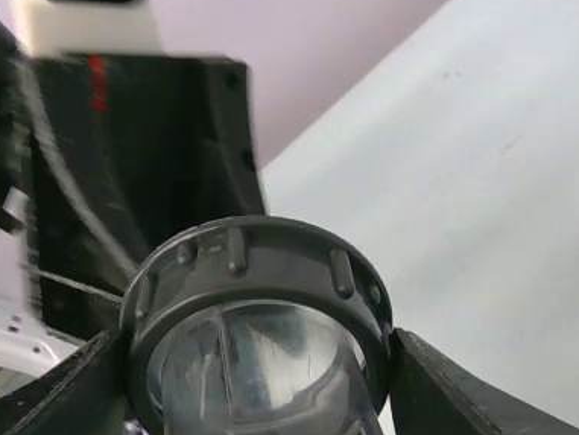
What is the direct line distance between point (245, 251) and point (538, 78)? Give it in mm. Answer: Around 528 millimetres.
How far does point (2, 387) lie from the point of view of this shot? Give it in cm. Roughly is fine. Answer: The depth is 91 centimetres.
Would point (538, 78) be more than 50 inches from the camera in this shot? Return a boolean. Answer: false
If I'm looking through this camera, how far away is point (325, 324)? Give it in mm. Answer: Maybe 128 millimetres.
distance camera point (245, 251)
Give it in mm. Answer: 130 millimetres from the camera.
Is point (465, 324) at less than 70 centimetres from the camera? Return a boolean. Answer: true
